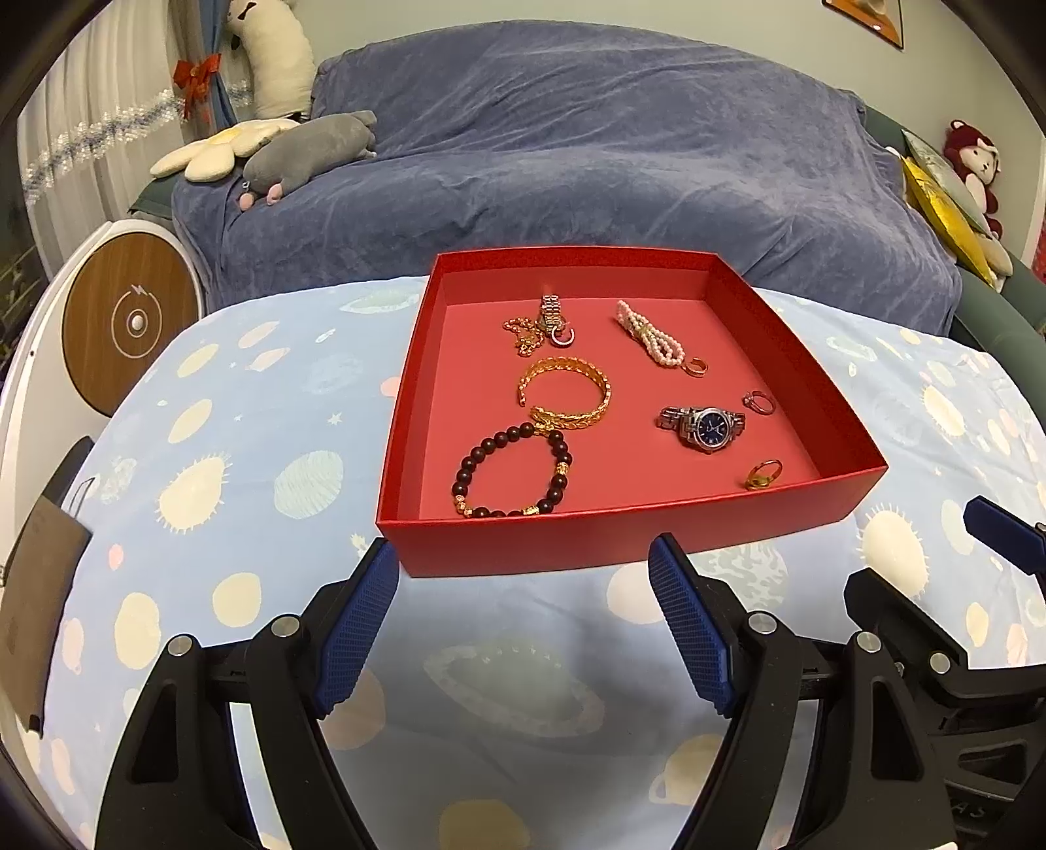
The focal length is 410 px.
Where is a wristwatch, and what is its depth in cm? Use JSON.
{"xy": [703, 425], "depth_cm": 21.1}
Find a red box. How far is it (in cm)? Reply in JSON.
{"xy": [628, 530], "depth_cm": 14.8}
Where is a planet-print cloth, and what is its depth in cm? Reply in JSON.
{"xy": [262, 419], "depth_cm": 24.4}
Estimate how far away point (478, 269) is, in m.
0.303
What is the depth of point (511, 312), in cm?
31.4
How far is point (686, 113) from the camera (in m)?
0.802
